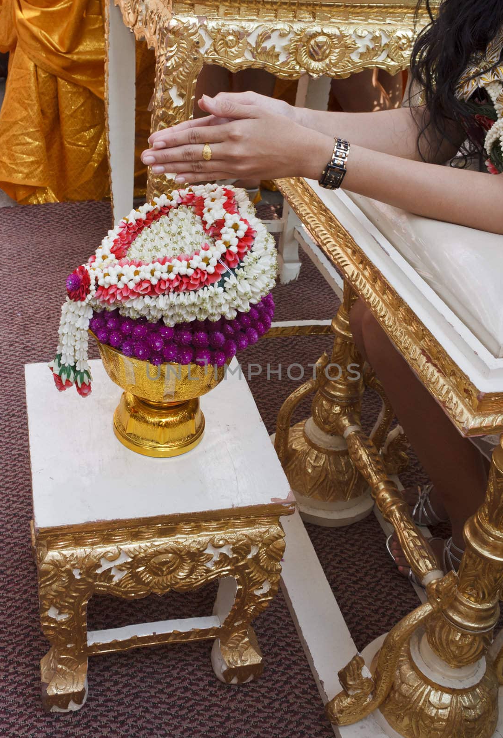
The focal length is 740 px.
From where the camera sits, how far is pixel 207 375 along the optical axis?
0.89 metres

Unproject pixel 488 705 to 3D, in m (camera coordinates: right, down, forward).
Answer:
(0.32, 0.46, 1.00)

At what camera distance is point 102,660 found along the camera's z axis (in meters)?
1.12

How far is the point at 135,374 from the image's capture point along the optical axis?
34.3 inches

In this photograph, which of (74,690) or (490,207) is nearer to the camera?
(490,207)

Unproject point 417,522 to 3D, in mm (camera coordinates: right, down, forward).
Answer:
(311, 289, 1387)

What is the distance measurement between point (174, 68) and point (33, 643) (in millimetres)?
988

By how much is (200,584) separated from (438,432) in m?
0.40

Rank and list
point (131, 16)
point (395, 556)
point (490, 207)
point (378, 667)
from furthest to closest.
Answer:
point (131, 16), point (395, 556), point (378, 667), point (490, 207)

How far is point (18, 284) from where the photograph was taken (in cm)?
192

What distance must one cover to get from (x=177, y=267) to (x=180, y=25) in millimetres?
665

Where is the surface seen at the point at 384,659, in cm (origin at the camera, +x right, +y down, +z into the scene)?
(18, 39, 99)

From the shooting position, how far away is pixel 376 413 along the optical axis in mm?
1680

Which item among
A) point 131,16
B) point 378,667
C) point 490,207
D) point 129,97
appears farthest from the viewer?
point 129,97

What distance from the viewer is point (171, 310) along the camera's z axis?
81 centimetres

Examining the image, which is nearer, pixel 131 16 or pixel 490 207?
pixel 490 207

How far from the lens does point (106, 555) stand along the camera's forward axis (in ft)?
2.92

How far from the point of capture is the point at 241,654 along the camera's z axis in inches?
42.9

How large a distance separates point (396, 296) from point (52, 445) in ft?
1.56

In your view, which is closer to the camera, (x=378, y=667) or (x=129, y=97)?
(x=378, y=667)

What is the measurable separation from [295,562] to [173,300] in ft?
2.21

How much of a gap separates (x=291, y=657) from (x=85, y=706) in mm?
321

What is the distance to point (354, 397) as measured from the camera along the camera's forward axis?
1.33 metres
